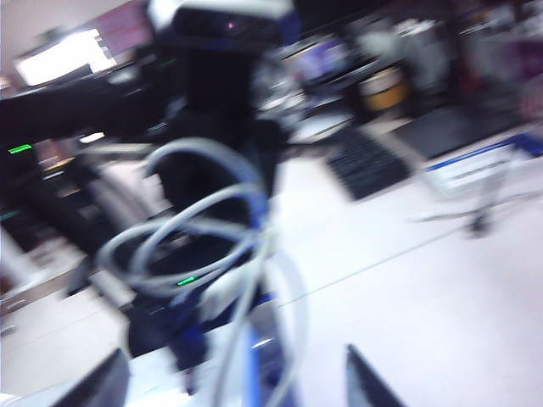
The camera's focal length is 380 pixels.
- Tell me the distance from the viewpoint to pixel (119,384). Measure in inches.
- 3.3 inches, roughly.
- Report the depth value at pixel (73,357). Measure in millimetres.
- 2213 millimetres, roughly.
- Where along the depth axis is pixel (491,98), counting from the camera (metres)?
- Approximately 0.854 metres.
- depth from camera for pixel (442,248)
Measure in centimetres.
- Somewhere near 55.4 centimetres.
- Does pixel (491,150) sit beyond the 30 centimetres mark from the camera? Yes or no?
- yes
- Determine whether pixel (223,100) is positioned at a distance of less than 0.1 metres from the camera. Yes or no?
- no
